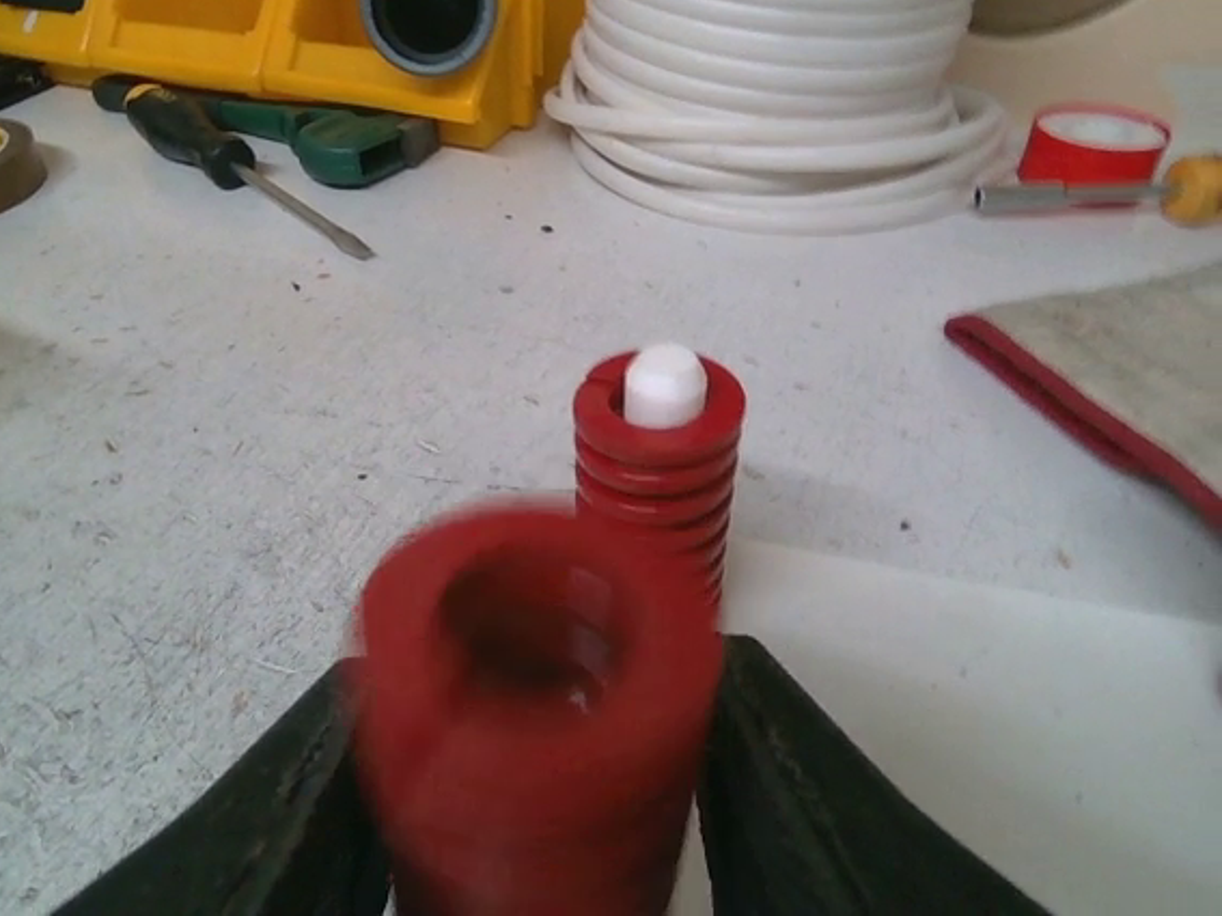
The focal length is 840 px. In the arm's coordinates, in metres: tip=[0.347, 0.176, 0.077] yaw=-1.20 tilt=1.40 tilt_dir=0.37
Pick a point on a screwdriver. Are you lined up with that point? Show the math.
Screwdriver: pixel (171, 119)
Where the gripper would land, going straight down: (534, 683)
Error right in the image ~ -0.171 m
Error up in the image ~ 0.327 m
Image right, in the arm's axes = (cos(yaw), sin(yaw)) = (cos(-1.20), sin(-1.20)) = (0.362, -0.932)
Image up, in the arm's axes = (-sin(yaw), cos(yaw)) = (0.932, 0.362)
Move = error right * image right + error up * image up = -0.171 * (0.362, -0.932) + 0.327 * (0.932, 0.362) = (0.243, 0.278) m
Target = tip + move = (0.347, 0.176) + (0.243, 0.278) = (0.590, 0.454) m
Distance to move = sqrt(0.243**2 + 0.278**2) = 0.369 m
Lined up (within 0.02 m)? 0.369 >= 0.02, so no
